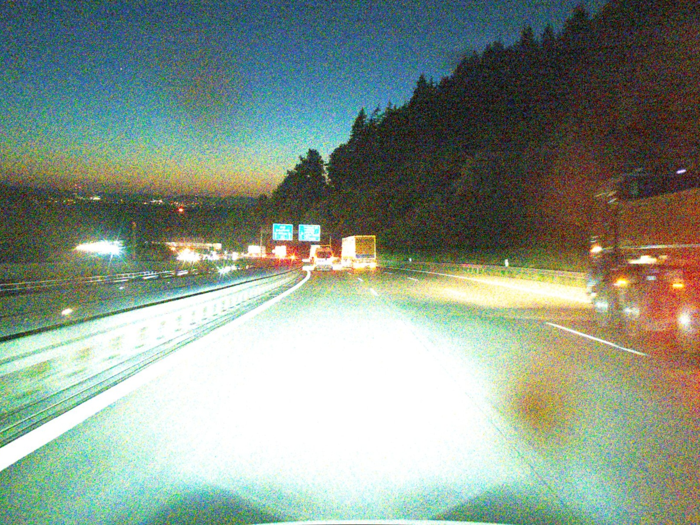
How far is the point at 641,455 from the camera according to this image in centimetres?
564

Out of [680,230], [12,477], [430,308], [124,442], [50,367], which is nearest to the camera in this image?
[12,477]

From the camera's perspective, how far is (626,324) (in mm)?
15252

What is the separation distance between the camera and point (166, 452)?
5.57 metres

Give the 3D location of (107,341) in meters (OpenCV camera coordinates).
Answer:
(-3.20, 0.99, 9.36)

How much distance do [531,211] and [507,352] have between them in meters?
60.5

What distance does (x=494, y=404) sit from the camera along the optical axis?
765 cm

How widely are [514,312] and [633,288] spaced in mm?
6185

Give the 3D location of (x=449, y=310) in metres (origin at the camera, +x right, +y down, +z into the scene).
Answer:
(3.01, 1.39, 21.31)

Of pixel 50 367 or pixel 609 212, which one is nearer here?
pixel 50 367

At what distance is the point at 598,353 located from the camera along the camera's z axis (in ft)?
38.9

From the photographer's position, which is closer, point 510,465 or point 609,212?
point 510,465

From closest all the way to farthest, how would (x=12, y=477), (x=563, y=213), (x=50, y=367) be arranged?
(x=12, y=477) → (x=50, y=367) → (x=563, y=213)

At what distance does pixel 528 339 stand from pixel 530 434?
7.75m

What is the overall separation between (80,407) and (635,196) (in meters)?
11.5

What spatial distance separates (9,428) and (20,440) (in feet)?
2.04

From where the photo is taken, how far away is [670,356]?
11.7 m

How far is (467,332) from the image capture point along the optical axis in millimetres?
15325

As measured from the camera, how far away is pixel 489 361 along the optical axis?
10.9 m

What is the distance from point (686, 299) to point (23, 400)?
10764 millimetres

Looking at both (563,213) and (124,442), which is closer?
(124,442)

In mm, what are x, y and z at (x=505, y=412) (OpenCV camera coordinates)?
(1610, 1485, 7336)

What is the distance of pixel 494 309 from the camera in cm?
2205
